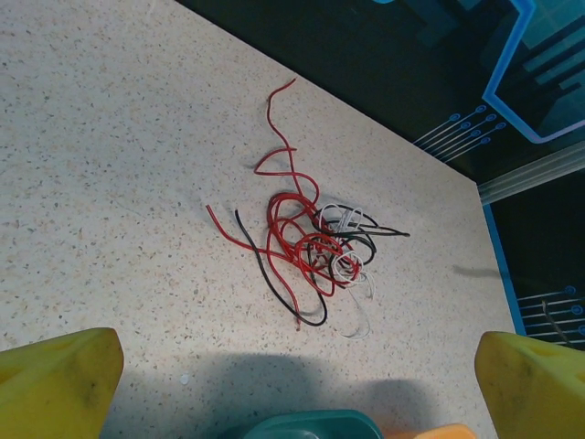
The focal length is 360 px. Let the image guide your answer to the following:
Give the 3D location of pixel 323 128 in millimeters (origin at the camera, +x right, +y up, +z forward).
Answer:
(45, 133, 523)

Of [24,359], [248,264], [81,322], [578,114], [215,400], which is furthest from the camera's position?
[578,114]

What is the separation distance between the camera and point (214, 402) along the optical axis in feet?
0.95

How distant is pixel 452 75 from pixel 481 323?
1.354 ft

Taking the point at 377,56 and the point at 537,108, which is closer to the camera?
the point at 377,56

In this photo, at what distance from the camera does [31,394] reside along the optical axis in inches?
2.55

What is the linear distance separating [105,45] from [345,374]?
0.42 meters

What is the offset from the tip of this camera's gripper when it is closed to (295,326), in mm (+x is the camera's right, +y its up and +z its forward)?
(2, -77, 276)

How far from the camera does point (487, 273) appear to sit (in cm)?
68.9

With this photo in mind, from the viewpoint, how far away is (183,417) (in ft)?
0.90

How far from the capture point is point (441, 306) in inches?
21.58

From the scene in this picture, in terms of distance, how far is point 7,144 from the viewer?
26.6 centimetres

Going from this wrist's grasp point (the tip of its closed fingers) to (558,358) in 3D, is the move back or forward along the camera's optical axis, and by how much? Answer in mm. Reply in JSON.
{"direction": "back", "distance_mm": 20}

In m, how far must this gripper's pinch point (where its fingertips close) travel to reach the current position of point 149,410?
0.23

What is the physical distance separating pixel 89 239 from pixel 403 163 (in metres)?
0.52

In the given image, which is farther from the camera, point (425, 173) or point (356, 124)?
point (425, 173)

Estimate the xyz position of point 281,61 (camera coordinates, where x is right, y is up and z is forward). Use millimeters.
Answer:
(-15, 230, 520)

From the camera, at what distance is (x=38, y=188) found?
268mm

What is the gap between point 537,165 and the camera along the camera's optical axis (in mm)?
753

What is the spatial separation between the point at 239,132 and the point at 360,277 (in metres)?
0.23

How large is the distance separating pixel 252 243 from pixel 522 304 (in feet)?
2.16

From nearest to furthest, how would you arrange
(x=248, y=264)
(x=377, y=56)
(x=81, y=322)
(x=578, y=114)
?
(x=81, y=322) < (x=248, y=264) < (x=377, y=56) < (x=578, y=114)

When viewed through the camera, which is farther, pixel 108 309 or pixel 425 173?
pixel 425 173

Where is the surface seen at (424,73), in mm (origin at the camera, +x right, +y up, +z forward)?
(205, 225, 548)

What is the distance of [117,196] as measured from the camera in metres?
0.30

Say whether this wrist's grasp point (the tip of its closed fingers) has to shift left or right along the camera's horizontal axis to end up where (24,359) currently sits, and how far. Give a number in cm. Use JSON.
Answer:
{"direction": "left", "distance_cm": 5.7}

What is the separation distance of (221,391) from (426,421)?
11.22 inches
